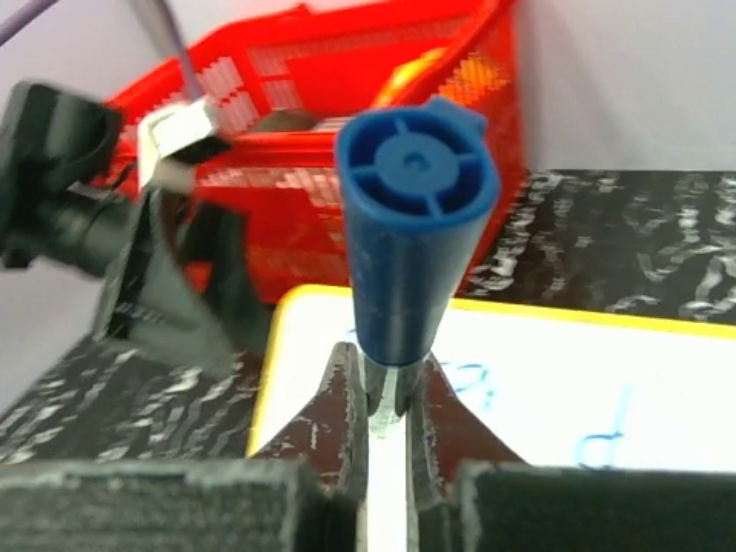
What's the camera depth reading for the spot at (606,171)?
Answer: approx. 69.1 centimeters
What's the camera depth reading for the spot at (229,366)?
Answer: approx. 36.5 centimeters
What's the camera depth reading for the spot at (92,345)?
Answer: approx. 80.4 centimeters
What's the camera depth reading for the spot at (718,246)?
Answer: approx. 54.3 centimeters
